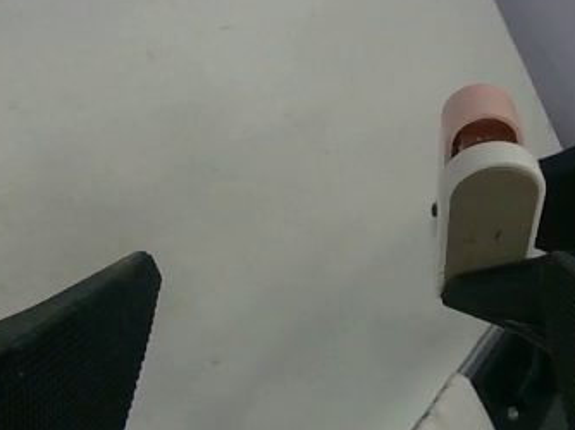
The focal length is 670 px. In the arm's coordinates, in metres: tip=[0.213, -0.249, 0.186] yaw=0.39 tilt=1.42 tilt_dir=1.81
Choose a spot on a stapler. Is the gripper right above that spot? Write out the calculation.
Stapler: pixel (488, 184)
Spot straight below the gripper: (12, 407)
Error right in the picture: about 0.031 m
Error up in the picture: about 0.033 m
Picture right, in the arm's axes = (cos(yaw), sin(yaw)) = (cos(0.39), sin(0.39)) = (0.925, 0.380)
Picture up, in the arm's axes = (-sin(yaw), cos(yaw)) = (-0.380, 0.925)
Move = error right * picture right + error up * picture up = 0.031 * (0.925, 0.380) + 0.033 * (-0.380, 0.925) = (0.016, 0.042) m
Target = tip + move = (0.213, -0.249) + (0.016, 0.042) = (0.229, -0.207) m
Distance to move = sqrt(0.016^2 + 0.042^2) = 0.045 m
Lined up (within 0.02 m)? 0.045 >= 0.02, so no
